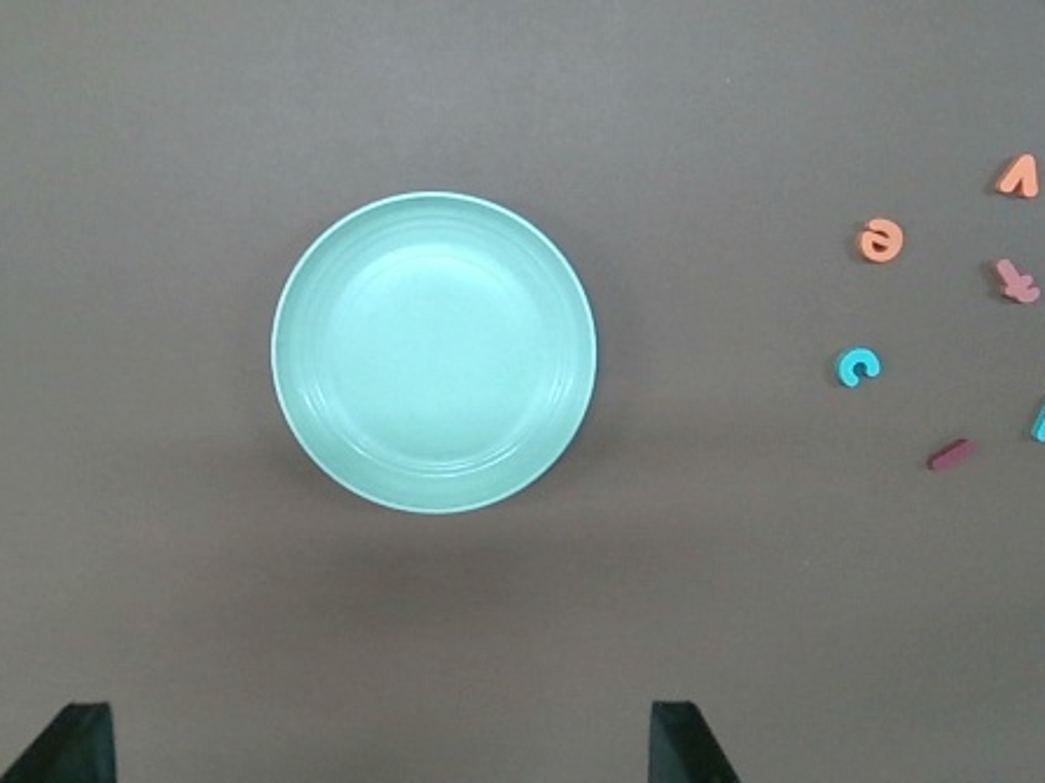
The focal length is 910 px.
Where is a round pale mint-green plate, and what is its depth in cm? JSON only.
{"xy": [431, 323], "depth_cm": 57.0}
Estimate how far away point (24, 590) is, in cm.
61.1
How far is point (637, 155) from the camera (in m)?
0.554
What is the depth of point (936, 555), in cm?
58.9
